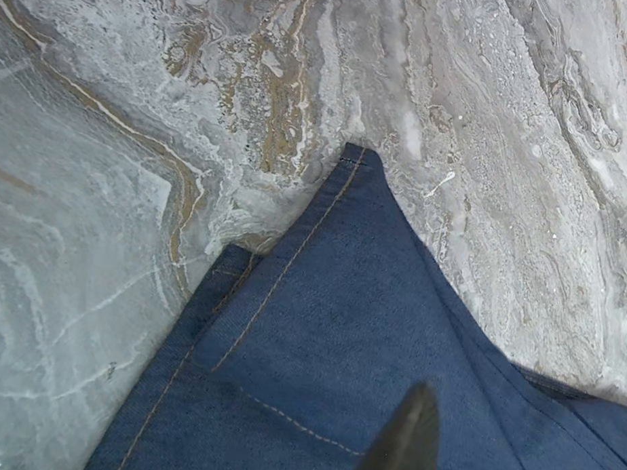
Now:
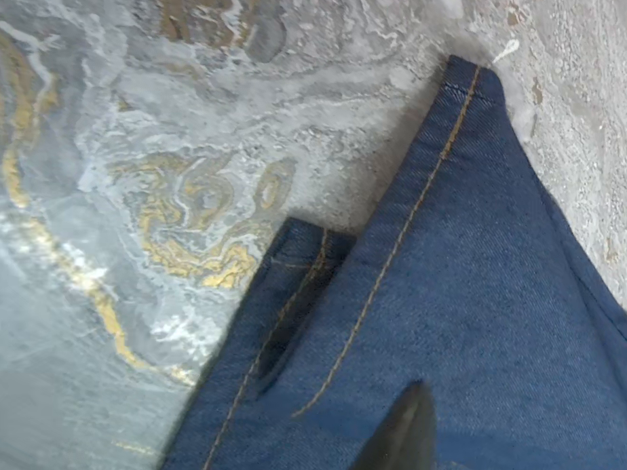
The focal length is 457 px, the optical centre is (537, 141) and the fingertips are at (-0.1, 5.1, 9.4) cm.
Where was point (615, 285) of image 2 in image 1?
[531, 345]
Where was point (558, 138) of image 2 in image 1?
[482, 233]
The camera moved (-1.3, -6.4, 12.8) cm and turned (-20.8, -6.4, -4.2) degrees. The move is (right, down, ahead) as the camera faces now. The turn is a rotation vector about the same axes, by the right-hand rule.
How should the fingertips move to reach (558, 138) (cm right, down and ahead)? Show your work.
Same point in image 1: (482, 233)
Lens distortion: small, but non-square pixels can throw off triangulation
Depth by eye ≈ 22.5 cm
Right of the camera = (x - centre x) · depth / focal length = (558 - 537) · 22.5 / 457 = 1.0 cm
Down from the camera = (y - centre y) · depth / focal length = (138 - 141) · 22.5 / 457 = -0.1 cm
From the fingertips = (right, down, depth) - fingertips = (1.0, -0.1, 22.5) - (-0.1, 5.1, 9.4) = (1.1, -5.2, 13.1) cm
If I closed now, would that point be between the fingertips? no
